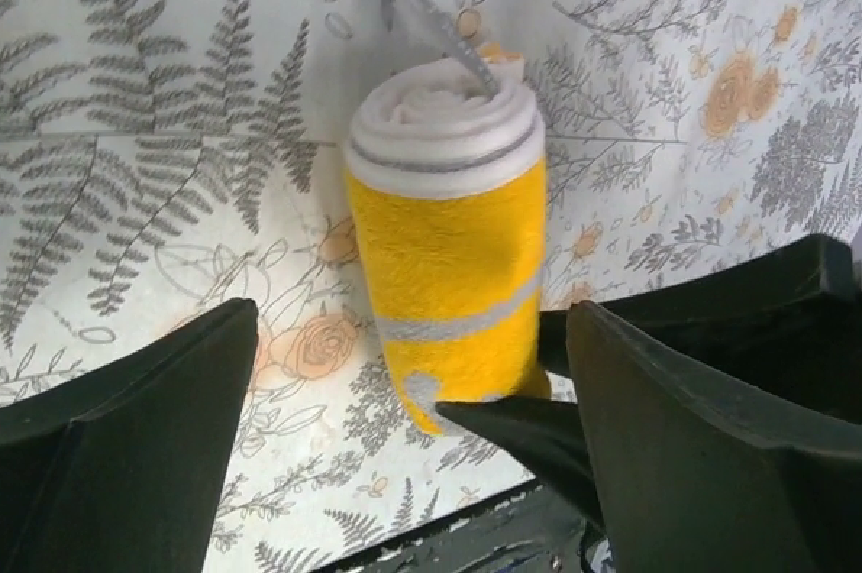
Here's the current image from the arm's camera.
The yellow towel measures 5.1cm across.
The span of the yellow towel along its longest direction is 10.5cm.
